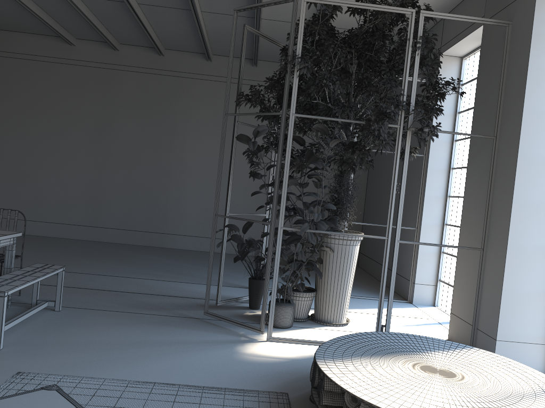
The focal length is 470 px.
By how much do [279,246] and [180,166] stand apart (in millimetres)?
6212

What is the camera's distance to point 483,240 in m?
4.76

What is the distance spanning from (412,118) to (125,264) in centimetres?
539

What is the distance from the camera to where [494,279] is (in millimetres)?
4545

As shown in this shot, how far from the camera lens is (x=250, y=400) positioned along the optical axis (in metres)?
3.32

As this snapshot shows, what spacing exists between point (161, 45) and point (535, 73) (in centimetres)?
760

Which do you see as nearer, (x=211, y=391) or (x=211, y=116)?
(x=211, y=391)

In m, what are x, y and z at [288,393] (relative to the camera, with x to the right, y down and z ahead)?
(0.12, 1.41, 3.50)

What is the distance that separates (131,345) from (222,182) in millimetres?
6489

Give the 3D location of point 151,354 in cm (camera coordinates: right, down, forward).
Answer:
(-103, 128, 401)

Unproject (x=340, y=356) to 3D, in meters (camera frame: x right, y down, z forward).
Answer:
(0.49, 1.08, 3.36)

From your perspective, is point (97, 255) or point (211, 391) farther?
point (97, 255)

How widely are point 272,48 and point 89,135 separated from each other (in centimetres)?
436

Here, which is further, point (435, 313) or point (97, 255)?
point (97, 255)

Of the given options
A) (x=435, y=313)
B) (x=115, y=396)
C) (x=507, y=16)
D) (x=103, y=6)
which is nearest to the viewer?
(x=115, y=396)

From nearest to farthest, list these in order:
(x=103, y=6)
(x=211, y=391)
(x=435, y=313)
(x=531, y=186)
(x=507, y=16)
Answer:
(x=211, y=391) < (x=531, y=186) < (x=507, y=16) < (x=435, y=313) < (x=103, y=6)

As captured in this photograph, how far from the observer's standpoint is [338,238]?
5.37 meters

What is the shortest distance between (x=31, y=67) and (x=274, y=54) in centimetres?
524

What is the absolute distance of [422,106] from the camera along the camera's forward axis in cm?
541

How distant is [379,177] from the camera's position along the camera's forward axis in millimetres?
9656

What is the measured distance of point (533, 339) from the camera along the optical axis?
4.42 m

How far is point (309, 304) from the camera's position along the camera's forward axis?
18.1ft

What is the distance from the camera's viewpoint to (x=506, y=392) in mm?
2965
